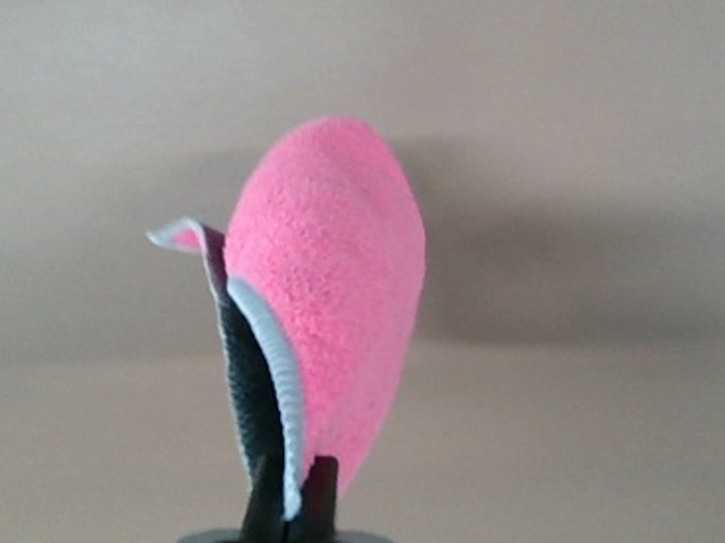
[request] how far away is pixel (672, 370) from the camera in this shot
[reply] around 468 millimetres
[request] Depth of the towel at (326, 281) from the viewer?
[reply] around 196 millimetres
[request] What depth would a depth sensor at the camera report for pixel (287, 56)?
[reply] around 458 millimetres
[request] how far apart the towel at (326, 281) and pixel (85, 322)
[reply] around 357 millimetres
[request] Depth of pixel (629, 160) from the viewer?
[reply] around 441 millimetres
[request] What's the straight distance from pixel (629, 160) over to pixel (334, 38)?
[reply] around 187 millimetres
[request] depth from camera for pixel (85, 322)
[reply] around 506 millimetres
